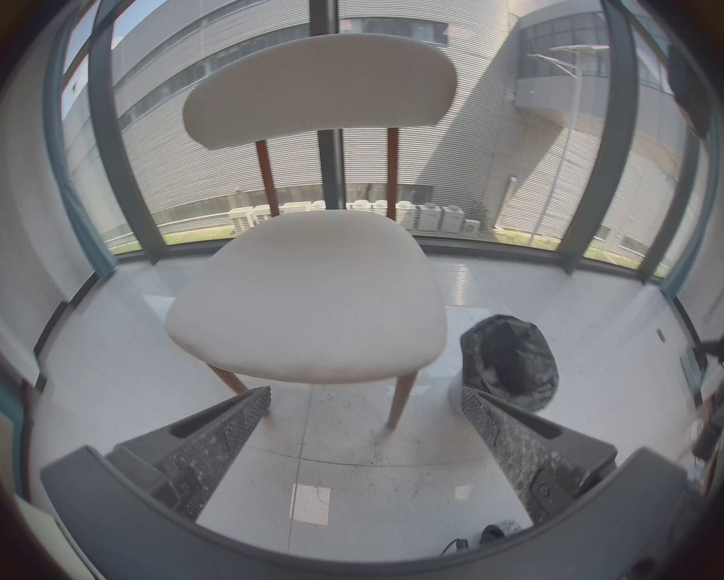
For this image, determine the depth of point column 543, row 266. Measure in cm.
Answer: about 105.7 cm
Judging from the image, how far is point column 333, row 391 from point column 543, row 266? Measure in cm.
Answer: about 144.7 cm
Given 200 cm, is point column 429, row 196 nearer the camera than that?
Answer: yes
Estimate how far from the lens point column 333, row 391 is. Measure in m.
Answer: about 0.564 m
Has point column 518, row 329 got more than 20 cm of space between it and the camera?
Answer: yes
